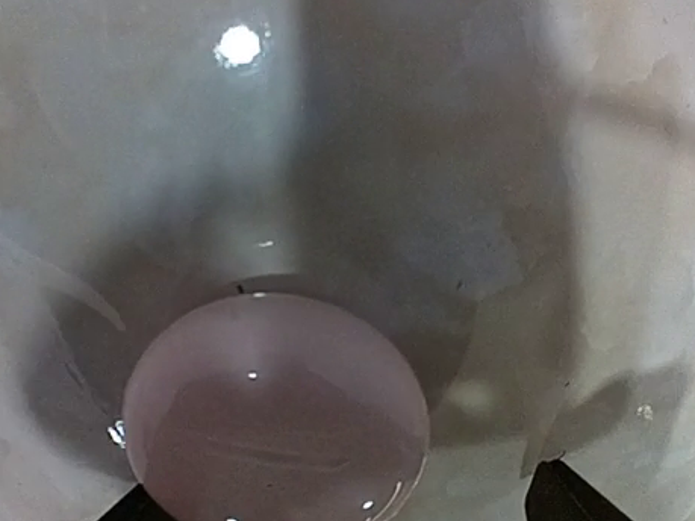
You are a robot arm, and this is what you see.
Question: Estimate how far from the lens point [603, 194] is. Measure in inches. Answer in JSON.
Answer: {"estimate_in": 3.1}

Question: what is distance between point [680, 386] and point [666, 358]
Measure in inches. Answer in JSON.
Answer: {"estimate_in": 0.4}

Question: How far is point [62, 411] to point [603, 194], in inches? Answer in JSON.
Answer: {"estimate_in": 4.3}

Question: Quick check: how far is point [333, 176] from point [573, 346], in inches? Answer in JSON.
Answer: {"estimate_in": 2.1}

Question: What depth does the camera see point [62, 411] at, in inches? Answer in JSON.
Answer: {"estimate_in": 3.6}

